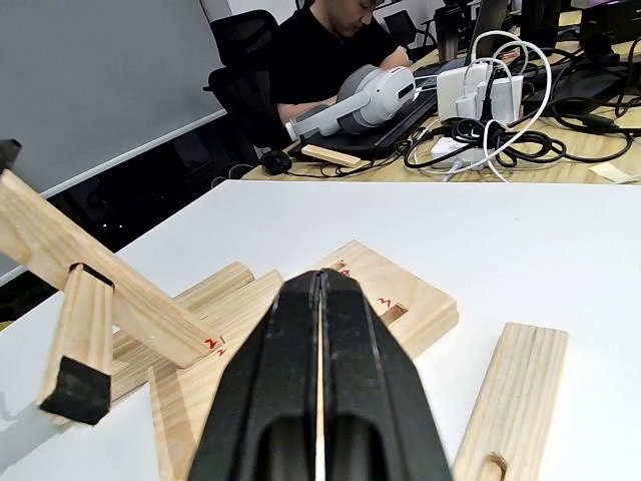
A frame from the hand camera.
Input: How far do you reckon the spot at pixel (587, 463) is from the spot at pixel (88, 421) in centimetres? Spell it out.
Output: twenty-five centimetres
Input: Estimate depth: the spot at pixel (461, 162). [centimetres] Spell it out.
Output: forty-five centimetres
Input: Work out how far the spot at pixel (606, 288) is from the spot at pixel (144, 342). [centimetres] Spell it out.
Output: thirty-seven centimetres
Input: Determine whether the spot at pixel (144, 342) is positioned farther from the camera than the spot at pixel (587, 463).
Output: yes
